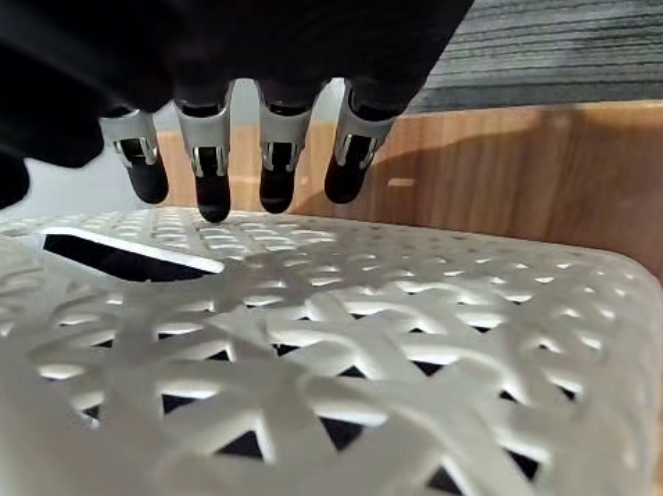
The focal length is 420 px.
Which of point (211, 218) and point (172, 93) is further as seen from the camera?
point (211, 218)

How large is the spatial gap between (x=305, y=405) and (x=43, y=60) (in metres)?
0.06

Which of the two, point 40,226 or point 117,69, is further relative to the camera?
point 40,226

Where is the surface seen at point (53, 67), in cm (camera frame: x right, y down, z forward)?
(-4.2, -2.8, 6.0)

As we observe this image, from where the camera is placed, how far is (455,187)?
219 mm

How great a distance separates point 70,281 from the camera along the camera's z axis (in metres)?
0.08

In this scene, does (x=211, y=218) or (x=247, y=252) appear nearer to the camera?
(x=247, y=252)

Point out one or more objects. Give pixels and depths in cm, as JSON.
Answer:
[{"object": "white basket", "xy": [371, 351], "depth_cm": 6.1}]

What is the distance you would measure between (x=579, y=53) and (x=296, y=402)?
1.780 ft

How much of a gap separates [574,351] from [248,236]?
0.12m

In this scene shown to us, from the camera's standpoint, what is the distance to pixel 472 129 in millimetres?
210

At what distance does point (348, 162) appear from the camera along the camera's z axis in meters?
0.17

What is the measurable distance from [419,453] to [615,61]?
0.54 m

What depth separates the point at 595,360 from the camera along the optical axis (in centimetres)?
6.5

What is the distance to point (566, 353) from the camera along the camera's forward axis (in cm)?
6.5

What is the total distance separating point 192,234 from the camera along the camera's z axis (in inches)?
6.63

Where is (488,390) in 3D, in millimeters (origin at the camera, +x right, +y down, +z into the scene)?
(19, 18, 54)

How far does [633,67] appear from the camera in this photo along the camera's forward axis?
45.1 centimetres
